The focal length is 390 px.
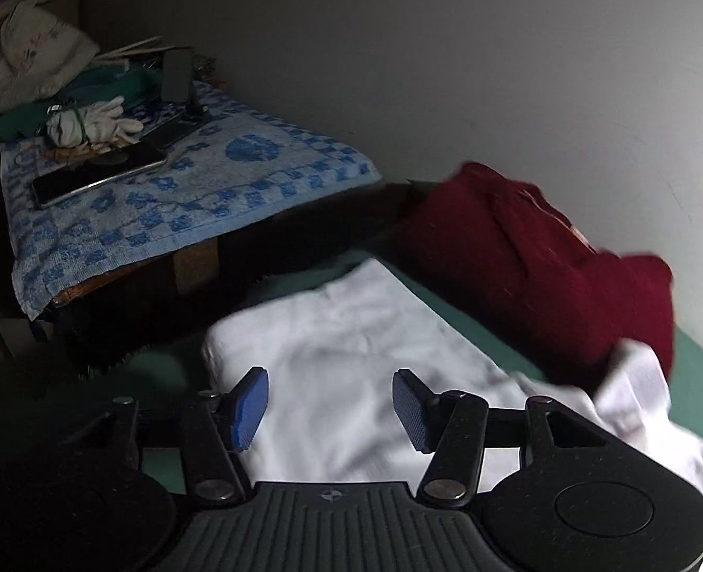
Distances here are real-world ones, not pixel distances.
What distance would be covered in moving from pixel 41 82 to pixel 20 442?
0.731 meters

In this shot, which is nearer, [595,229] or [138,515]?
[138,515]

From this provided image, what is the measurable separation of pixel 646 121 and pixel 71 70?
951 millimetres

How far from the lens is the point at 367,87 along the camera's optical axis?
0.542 metres

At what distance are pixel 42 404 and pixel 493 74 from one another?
0.566 meters

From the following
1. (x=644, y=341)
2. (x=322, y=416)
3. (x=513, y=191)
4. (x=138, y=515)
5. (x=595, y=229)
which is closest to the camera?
(x=138, y=515)

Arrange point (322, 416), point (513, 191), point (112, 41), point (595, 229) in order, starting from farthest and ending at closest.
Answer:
1. point (112, 41)
2. point (595, 229)
3. point (513, 191)
4. point (322, 416)

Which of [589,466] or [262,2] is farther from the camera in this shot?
[262,2]

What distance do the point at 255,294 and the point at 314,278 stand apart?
5.0 centimetres

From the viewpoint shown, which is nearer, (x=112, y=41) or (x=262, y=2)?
(x=262, y=2)

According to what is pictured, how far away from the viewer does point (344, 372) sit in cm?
24.6

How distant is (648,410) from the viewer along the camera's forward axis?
0.209m

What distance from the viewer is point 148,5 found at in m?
0.762

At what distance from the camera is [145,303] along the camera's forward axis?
0.451 metres

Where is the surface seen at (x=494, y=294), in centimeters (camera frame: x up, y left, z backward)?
(-0.7, -11.3, -29.6)

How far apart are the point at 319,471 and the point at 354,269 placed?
0.166 metres

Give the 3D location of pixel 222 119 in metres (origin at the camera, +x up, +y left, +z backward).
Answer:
(0.249, 0.192, -0.529)

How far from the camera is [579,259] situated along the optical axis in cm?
33.2

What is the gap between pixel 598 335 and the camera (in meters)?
0.264

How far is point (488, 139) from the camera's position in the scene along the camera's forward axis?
0.469 metres

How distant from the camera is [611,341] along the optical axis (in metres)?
0.261

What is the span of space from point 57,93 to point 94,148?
0.289 metres

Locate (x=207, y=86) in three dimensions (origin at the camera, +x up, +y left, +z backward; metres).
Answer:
(0.401, 0.285, -0.677)
